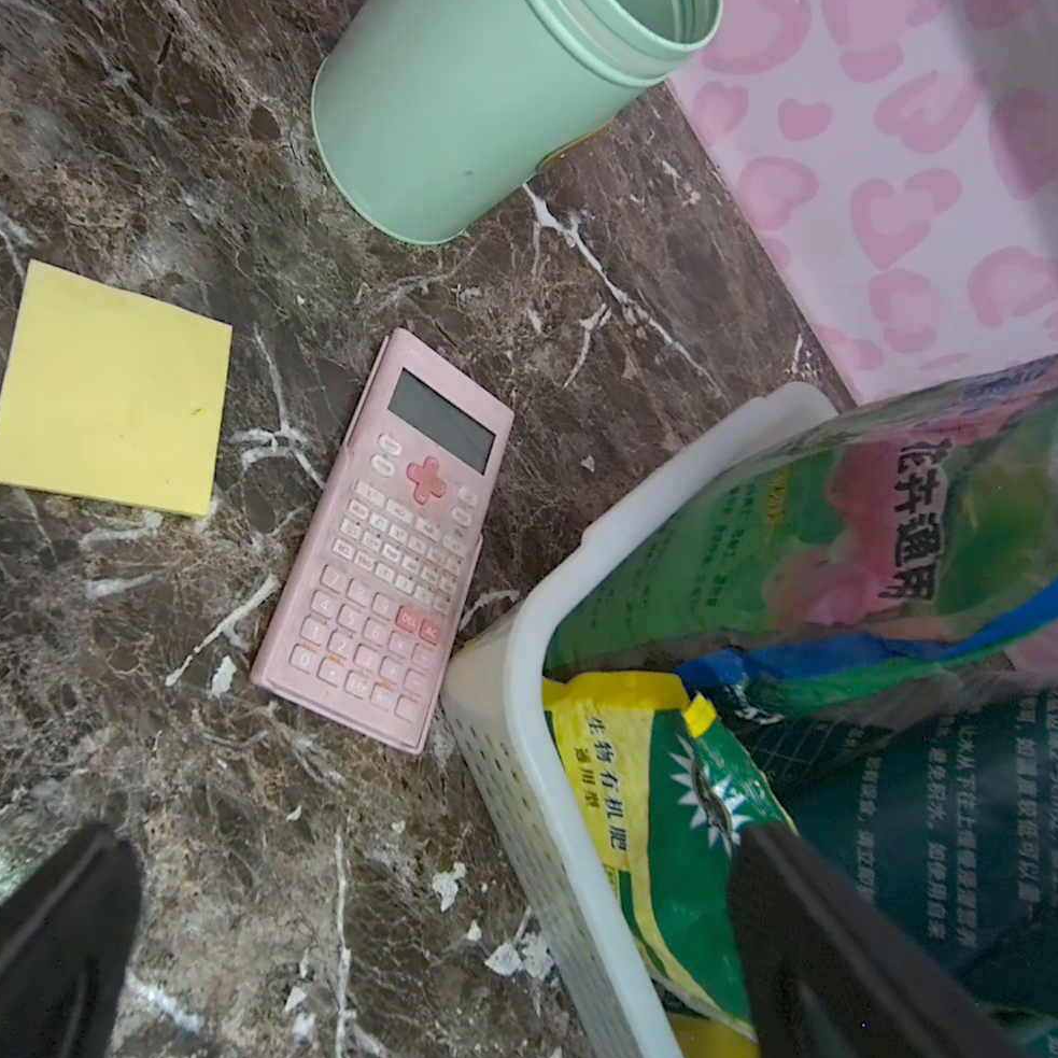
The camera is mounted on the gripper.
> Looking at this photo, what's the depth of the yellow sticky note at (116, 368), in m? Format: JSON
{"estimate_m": 0.271}
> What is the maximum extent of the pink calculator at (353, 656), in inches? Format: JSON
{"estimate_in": 6.3}
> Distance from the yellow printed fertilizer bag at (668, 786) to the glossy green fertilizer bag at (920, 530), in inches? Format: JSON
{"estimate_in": 4.1}
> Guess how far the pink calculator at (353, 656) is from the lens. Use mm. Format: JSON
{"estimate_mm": 293}
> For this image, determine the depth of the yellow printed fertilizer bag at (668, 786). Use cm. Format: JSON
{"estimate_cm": 22.9}
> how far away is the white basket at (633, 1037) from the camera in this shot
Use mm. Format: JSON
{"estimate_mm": 228}
